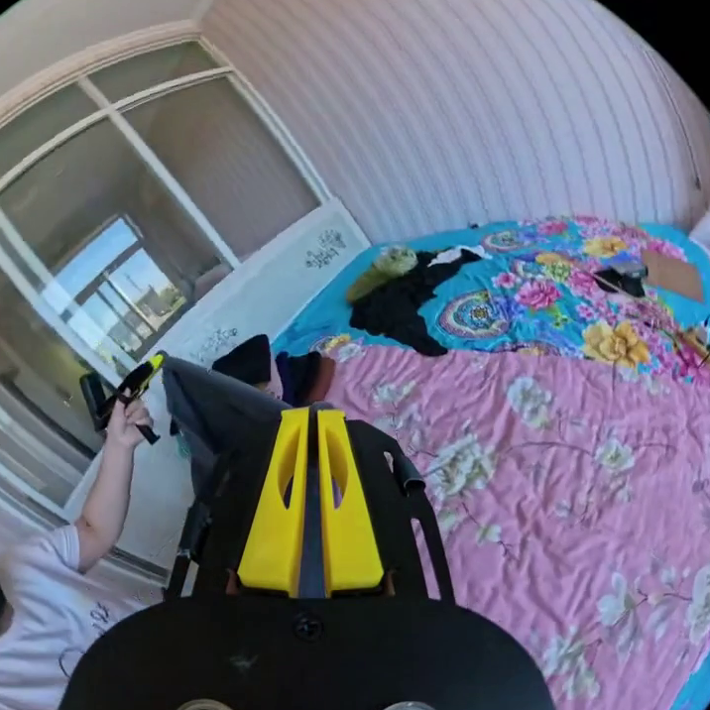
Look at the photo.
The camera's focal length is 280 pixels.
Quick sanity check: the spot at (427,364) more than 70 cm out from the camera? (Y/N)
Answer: Y
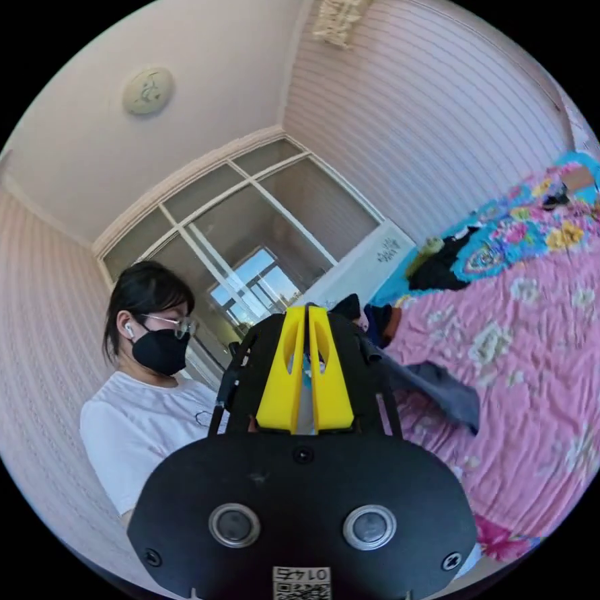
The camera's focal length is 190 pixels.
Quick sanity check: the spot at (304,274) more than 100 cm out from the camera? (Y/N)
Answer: Y
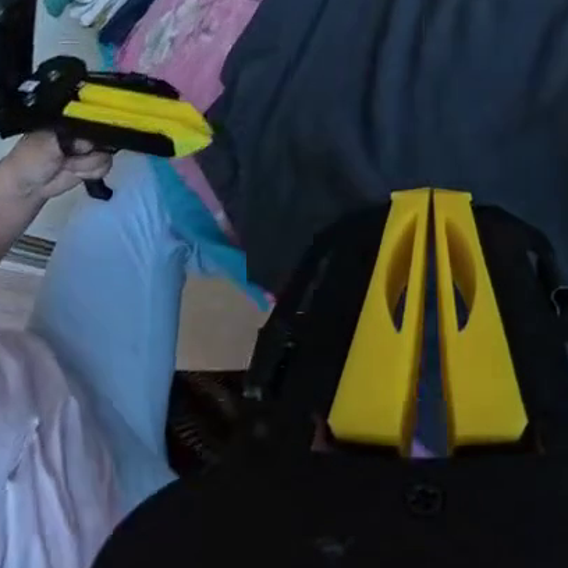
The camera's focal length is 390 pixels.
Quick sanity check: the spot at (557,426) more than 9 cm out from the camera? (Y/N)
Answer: N
